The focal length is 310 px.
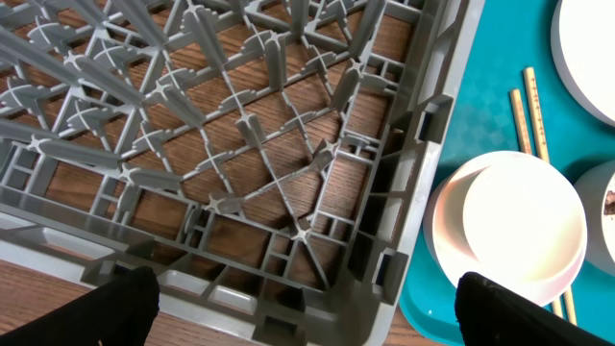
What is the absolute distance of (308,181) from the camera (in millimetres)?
269

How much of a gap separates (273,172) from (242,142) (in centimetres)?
3.9

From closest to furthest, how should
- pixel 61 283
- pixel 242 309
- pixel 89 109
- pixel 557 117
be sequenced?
pixel 242 309 → pixel 89 109 → pixel 61 283 → pixel 557 117

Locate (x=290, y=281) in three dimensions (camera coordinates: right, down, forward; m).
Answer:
(-0.014, 0.087, 0.252)

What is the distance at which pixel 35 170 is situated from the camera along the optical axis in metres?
0.244

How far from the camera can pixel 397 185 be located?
0.206 metres

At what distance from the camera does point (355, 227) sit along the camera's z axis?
25.8 centimetres

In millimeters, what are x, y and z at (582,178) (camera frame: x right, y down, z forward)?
(244, 4, 274)

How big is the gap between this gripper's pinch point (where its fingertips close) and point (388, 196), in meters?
0.127

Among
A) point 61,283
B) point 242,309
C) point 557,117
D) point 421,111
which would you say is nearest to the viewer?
point 242,309

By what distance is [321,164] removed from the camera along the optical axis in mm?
237

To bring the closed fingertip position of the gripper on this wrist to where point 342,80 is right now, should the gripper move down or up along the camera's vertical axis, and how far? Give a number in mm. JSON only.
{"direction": "up", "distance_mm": 94}

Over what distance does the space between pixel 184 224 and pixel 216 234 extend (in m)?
0.029

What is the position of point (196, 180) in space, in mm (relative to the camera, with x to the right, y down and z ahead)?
(-95, 5, 264)

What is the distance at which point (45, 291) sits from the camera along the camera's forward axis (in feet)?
0.833

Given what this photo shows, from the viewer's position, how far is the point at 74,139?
0.257 meters

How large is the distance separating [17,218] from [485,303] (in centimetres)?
25.4

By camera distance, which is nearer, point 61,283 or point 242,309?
point 242,309

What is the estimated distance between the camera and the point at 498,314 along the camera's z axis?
2.97 inches

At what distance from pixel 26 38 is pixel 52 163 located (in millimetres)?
113

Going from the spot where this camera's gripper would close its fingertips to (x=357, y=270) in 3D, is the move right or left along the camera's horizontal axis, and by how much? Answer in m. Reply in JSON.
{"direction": "right", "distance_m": 0.038}

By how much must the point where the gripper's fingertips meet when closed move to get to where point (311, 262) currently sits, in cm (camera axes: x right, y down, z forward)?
(0.4, 4.1, 16.9)

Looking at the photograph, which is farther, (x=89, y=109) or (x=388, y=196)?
(x=89, y=109)

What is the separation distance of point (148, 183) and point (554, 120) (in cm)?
35.0

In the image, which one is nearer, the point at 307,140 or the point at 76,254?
the point at 76,254

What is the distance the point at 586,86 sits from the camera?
28.5 cm

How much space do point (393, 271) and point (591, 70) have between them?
0.934ft
